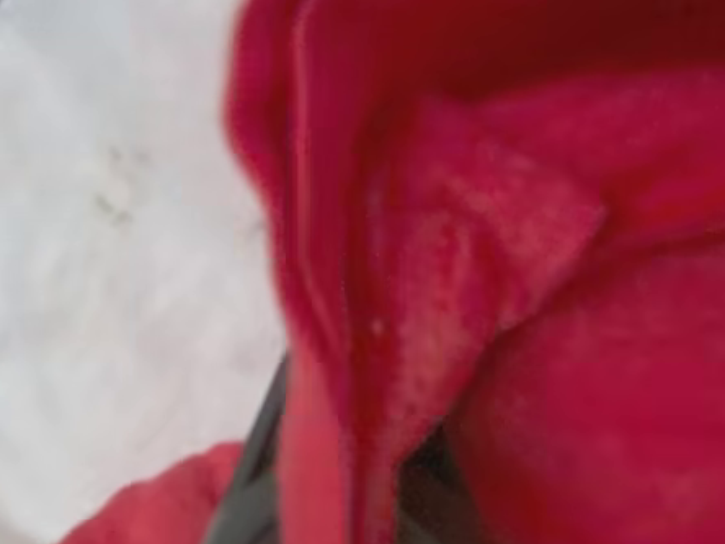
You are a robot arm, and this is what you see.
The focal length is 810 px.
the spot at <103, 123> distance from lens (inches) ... 4.7
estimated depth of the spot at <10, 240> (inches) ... 4.9
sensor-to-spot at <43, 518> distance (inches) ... 4.7
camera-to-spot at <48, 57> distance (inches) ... 4.8
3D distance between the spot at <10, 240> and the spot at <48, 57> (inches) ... 1.1
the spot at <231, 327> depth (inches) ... 4.6
